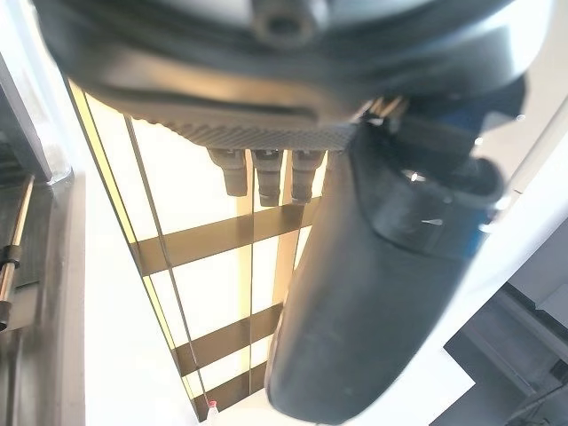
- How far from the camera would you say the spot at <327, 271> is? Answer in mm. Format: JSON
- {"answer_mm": 56}
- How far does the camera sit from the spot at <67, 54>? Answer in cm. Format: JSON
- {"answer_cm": 4.7}
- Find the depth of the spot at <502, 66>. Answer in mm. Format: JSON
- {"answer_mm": 43}
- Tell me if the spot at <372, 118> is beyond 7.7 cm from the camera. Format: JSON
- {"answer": false}
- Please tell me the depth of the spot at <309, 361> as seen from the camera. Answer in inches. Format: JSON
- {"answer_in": 2.7}
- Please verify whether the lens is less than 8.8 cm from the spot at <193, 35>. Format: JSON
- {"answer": true}
